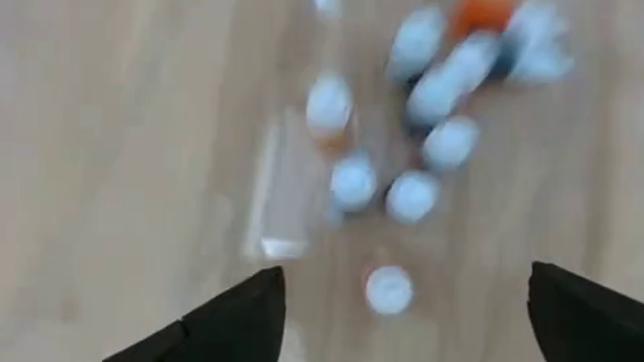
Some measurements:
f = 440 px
**Question:** What three-part shift, in the hand's frame, reaches the whitish cap located at x=388, y=284?
**Answer:** Left 1 mm, down 31 mm and forward 47 mm.

